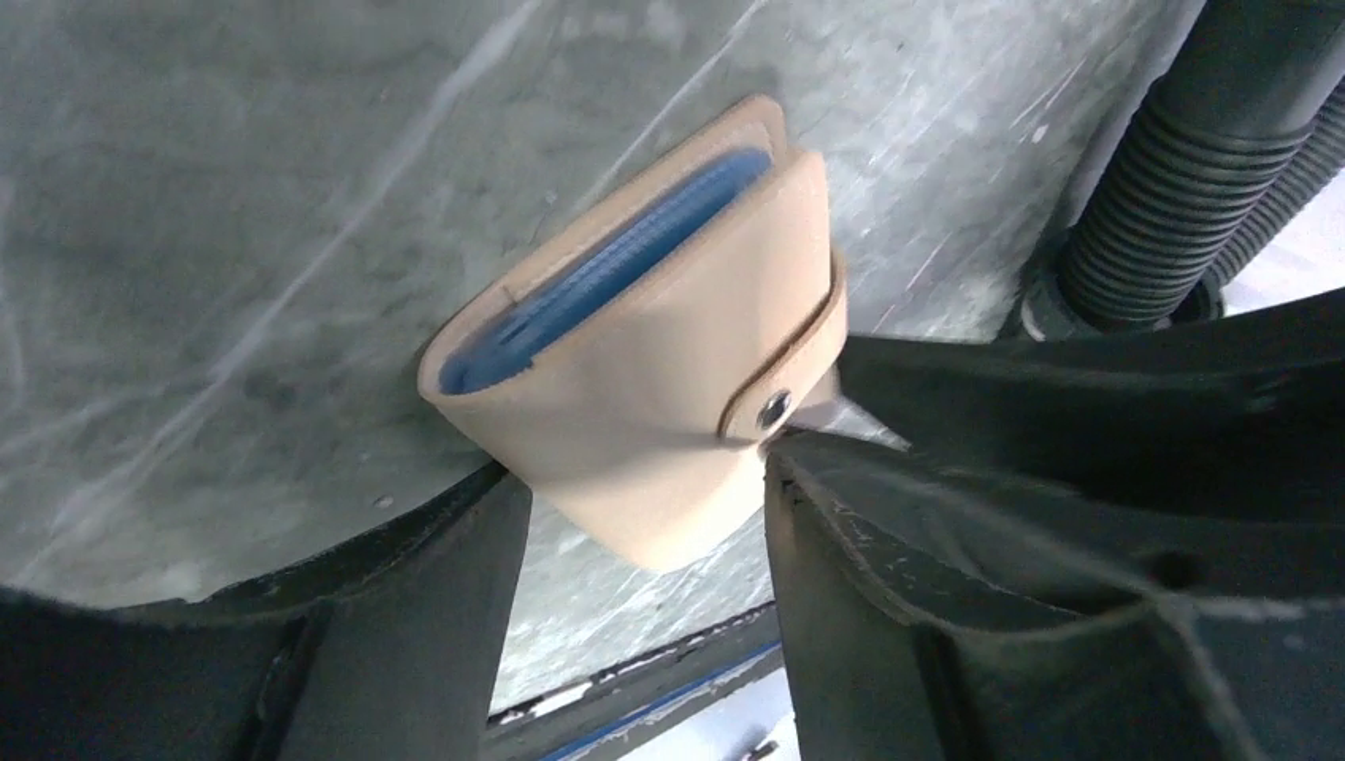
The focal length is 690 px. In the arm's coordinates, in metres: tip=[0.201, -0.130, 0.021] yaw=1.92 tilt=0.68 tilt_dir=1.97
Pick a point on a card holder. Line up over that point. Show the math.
Card holder: pixel (632, 357)
Spot straight below the gripper: (642, 464)
Offset right in the picture ≈ -0.005 m
Offset up in the picture ≈ 0.041 m
Picture right, in the arm's axes = (cos(yaw), sin(yaw)) = (cos(1.92), sin(1.92)) = (-0.342, 0.940)
Picture up, in the arm's axes = (-sin(yaw), cos(yaw)) = (-0.940, -0.342)
Move = offset right * picture right + offset up * picture up = -0.005 * (-0.342, 0.940) + 0.041 * (-0.940, -0.342) = (-0.037, -0.019) m
Target = tip + move = (0.201, -0.130) + (-0.037, -0.019) = (0.164, -0.149) m
Distance to move = sqrt((-0.037)^2 + (-0.019)^2) = 0.042 m
Lined up before the move (within 0.02 m)? 0.042 >= 0.02, so no
